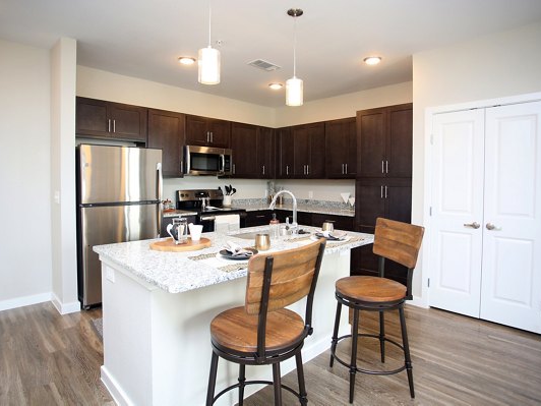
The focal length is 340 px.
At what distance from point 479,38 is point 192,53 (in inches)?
114

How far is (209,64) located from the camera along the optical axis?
207cm

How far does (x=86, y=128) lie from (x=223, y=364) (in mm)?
3184

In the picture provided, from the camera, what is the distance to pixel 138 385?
1.84m

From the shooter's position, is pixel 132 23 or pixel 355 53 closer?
pixel 132 23

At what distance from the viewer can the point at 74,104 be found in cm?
349

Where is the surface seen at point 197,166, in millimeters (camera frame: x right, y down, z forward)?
(-1051, -530, 4894)

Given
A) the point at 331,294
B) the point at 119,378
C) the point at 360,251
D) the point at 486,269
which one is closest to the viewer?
the point at 119,378

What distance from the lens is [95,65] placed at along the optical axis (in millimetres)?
4128

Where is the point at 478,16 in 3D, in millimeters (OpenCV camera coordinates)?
(1747, -1564, 2836)

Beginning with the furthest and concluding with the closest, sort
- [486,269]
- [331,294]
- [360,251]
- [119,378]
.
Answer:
[360,251] > [486,269] > [331,294] > [119,378]

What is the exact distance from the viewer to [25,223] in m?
3.63

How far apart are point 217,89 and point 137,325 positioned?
4.11 meters

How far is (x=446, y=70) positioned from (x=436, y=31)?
0.51m

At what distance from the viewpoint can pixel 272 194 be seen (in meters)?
6.45

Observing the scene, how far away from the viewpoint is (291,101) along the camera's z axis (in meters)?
2.61

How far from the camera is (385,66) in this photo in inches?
160

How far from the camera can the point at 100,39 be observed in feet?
11.0

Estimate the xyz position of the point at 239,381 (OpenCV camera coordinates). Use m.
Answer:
(-0.17, 0.97, 1.85)

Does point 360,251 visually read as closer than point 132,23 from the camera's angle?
No

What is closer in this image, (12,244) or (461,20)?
(461,20)

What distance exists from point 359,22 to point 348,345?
2756 mm

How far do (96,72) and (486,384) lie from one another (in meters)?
5.03
